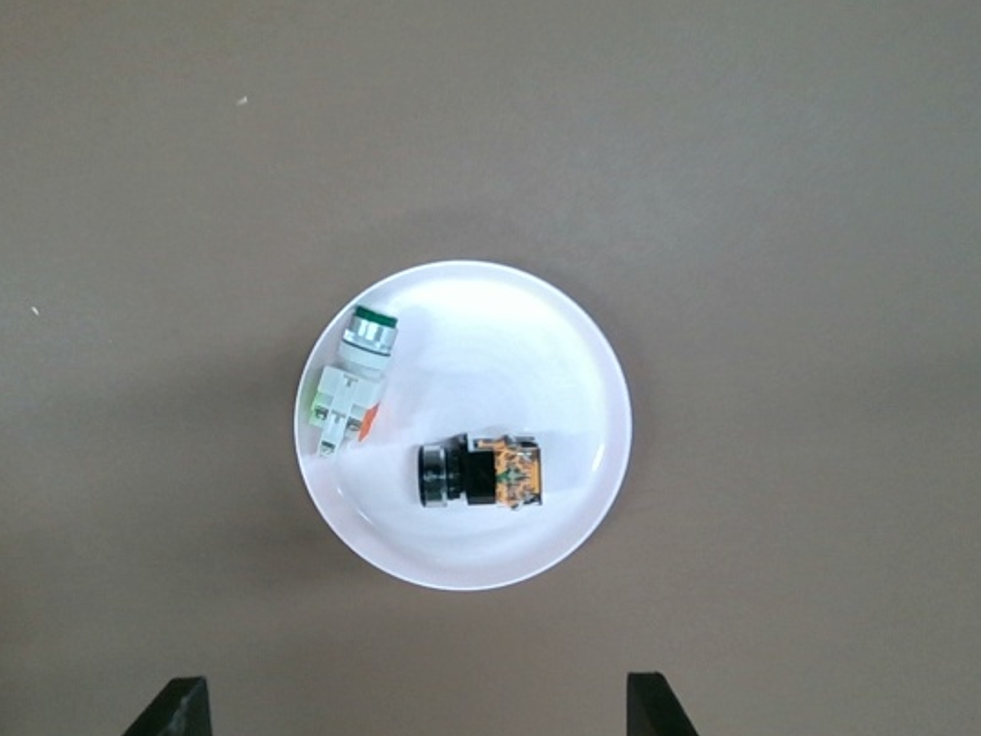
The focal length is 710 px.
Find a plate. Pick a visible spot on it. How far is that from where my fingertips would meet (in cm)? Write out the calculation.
Where the fingertips would meet: at (417, 687), depth ≈ 16.4 cm
Plate: at (499, 355), depth ≈ 39.4 cm
Forward = object depth - fingertip depth = 39.4 - 16.4 = 23.0 cm
Right of the fingertips ≈ 3.0 cm
Down from the fingertips ≈ -10.1 cm
Straight-line distance = sqrt(forward^2 + right^2 + down^2) = sqrt(23.0^2 + 3.0^2 + (-10.1)^2) = 25.3 cm
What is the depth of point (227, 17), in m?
0.365
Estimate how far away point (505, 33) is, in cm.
36.3
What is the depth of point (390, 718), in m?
0.443
